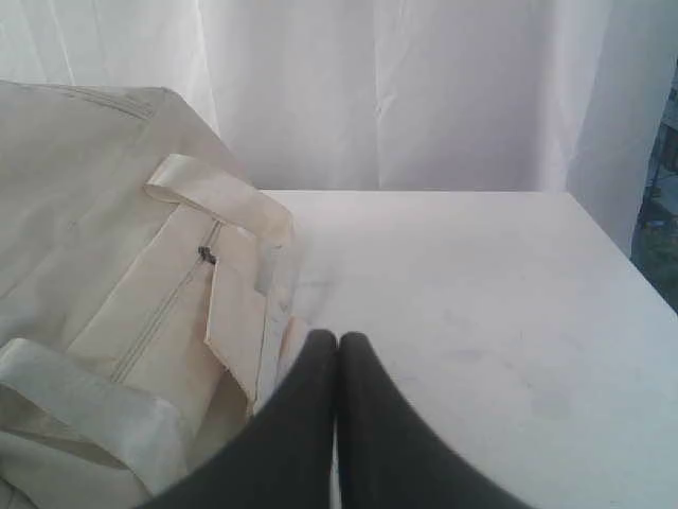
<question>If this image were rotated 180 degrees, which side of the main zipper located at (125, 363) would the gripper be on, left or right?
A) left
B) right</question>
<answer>A) left</answer>
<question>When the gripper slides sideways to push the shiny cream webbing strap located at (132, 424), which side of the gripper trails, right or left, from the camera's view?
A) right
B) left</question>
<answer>A) right</answer>
